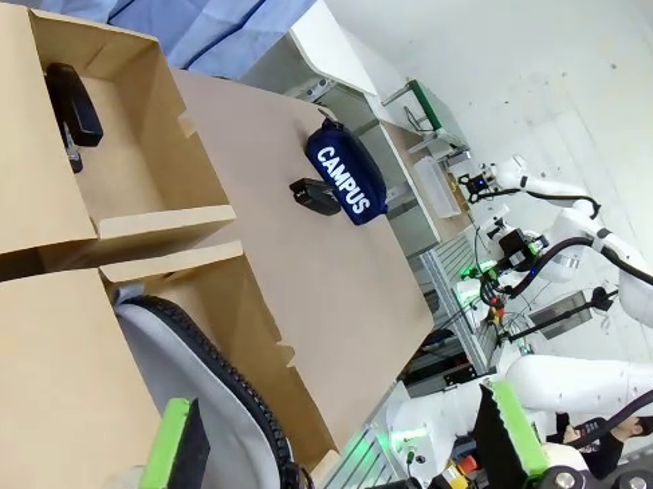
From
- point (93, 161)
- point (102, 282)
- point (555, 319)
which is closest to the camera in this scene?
point (102, 282)

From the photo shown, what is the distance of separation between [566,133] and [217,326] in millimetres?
3311

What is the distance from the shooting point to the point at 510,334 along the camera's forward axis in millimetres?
2585

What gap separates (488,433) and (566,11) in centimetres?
375.5

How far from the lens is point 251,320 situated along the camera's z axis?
49.5 centimetres

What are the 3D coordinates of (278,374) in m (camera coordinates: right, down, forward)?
(-0.050, 0.134, 0.489)

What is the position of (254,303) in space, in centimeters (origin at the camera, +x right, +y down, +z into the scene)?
(-7.4, 6.0, 49.0)

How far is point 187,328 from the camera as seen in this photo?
35.6 cm

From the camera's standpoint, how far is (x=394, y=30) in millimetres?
3264

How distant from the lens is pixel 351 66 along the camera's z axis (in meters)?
1.666

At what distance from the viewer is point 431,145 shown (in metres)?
2.563

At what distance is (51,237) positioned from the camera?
0.289 metres

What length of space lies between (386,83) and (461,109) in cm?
116.9

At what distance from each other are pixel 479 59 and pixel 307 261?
121.01 inches

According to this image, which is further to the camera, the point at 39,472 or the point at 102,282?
the point at 102,282

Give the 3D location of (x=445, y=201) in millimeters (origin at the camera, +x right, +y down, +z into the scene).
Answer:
(596, -218, 2382)

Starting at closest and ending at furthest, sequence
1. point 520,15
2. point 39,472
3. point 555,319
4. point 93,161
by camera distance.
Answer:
point 39,472
point 93,161
point 555,319
point 520,15

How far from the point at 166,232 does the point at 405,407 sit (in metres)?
0.819

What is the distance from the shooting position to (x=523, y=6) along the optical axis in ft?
10.053

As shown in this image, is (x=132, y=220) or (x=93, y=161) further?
(x=93, y=161)

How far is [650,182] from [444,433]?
2.957m

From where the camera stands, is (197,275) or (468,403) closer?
(197,275)

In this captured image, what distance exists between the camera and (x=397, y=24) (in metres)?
3.222
